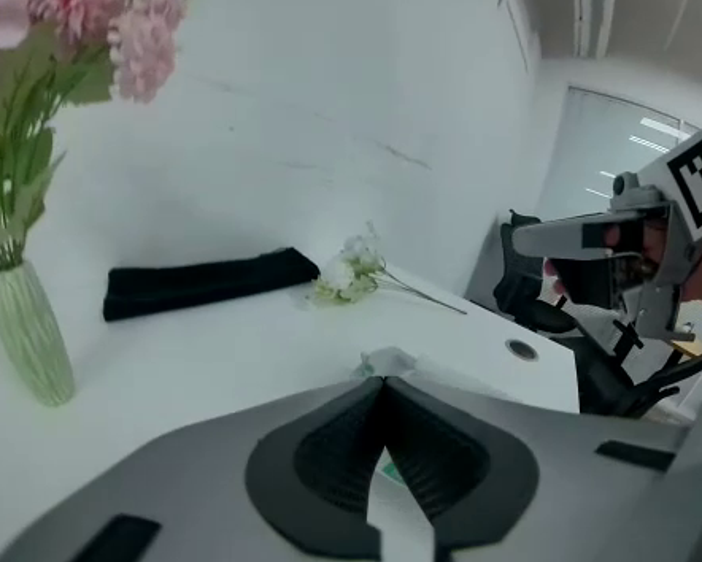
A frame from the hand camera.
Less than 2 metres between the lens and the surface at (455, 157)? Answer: Yes.
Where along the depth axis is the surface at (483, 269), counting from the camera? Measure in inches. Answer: 76.2 inches.
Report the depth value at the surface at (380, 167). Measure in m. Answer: 0.607 metres.
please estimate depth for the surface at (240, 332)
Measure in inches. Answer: 11.8 inches.
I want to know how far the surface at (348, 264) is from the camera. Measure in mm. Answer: 381 millimetres.
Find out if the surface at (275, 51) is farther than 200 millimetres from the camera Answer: Yes.
